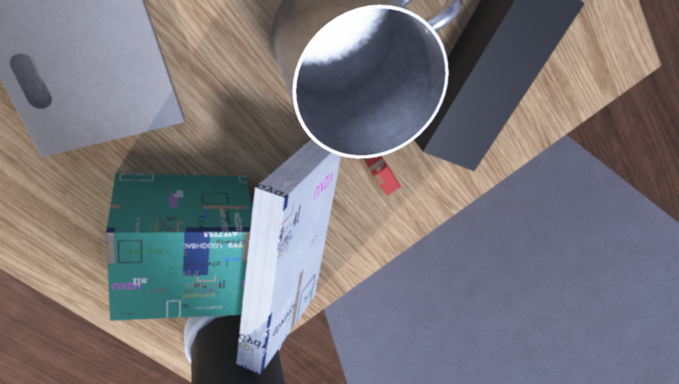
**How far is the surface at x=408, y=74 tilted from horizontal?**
Approx. 89°.

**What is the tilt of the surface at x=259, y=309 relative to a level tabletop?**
Approx. 35°.

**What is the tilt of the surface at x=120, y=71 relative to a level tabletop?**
Approx. 0°.

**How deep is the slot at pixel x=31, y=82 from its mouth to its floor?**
Approx. 0.007 m.

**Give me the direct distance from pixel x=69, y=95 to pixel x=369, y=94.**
Approx. 0.207 m.

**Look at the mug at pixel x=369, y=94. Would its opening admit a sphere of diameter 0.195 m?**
No.

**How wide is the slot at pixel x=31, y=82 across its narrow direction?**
Approx. 0.015 m.

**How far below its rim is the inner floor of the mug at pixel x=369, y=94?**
Approx. 0.095 m.

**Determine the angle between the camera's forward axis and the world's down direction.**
Approx. 35°.

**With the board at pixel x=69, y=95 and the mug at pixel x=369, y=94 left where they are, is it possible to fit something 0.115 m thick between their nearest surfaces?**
No.

